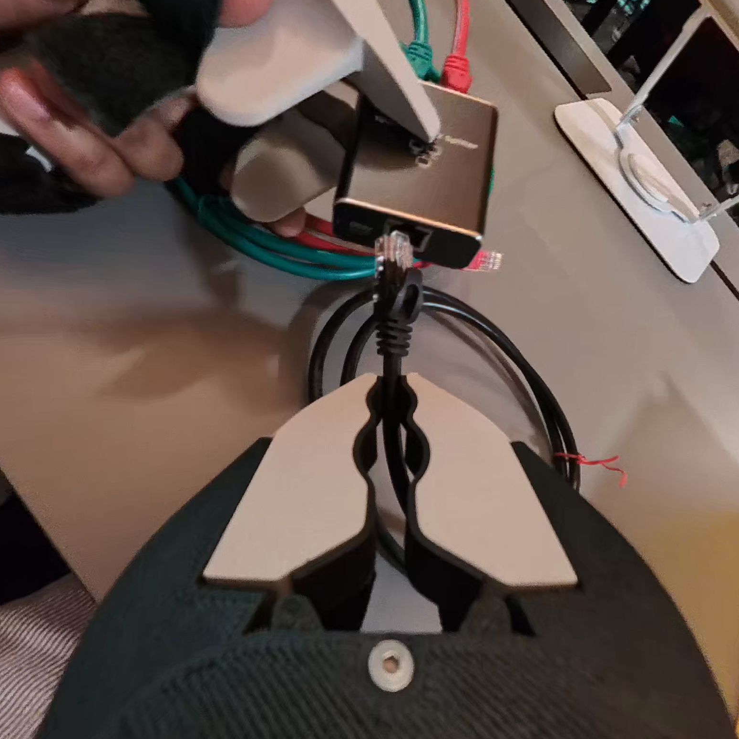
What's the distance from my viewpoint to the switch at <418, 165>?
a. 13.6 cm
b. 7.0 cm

a.

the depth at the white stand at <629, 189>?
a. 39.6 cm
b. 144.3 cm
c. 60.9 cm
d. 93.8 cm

a.

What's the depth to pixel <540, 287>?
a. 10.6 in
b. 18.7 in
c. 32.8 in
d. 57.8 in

a.

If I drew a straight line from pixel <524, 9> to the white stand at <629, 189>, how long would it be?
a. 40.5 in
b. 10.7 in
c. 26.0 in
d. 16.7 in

b.

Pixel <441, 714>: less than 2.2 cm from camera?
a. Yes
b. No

b.

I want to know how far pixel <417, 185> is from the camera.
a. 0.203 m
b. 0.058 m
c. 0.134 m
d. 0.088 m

c.

